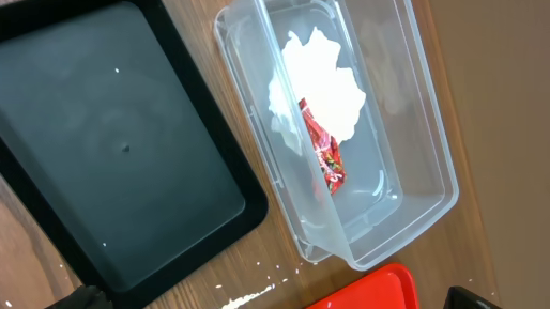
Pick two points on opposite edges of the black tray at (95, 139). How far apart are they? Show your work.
True size ≈ 20.5 cm
Edges: (10, 187), (191, 58)
Size in pixels = √((191 − 10)² + (187 − 58)²) = 222 px
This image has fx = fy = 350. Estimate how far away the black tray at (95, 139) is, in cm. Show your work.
Depth = focal length × true size / size in pixels = 350 × 20.5 / 222 = 32.3 cm
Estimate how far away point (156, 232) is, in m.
0.36
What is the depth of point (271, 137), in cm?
40.9
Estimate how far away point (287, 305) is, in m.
0.43
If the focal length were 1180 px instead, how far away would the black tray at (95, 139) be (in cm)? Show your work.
Depth = focal length × true size / size in pixels = 1180 × 20.5 / 222 = 109.0 cm
